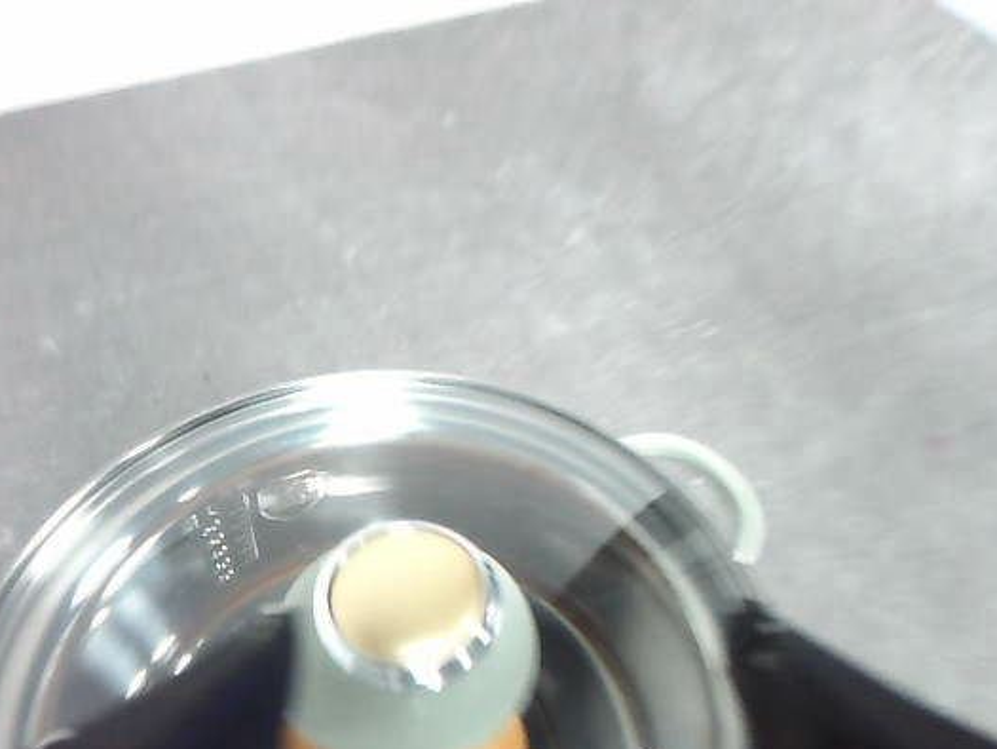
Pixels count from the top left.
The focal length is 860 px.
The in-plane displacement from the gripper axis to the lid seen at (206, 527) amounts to 105 mm left and 54 mm down.
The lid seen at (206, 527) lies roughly 194 mm from the fingertips.
